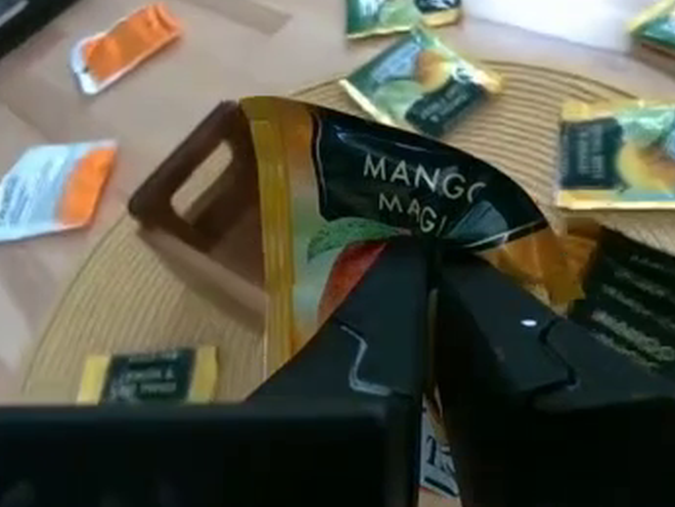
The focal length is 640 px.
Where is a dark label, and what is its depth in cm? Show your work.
Pixel: (400, 179)
Endpoints: (315, 163), (534, 206)
Apparent size = sqrt((534 - 315)^2 + (206 - 163)^2) = 223 px
Physical size ≈ 3.7 cm
Distance = focal length * physical size / apparent size = 640 * 3.7 / 223 = 10.6 cm
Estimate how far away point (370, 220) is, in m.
0.106
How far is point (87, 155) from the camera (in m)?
0.388
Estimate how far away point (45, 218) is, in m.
0.365
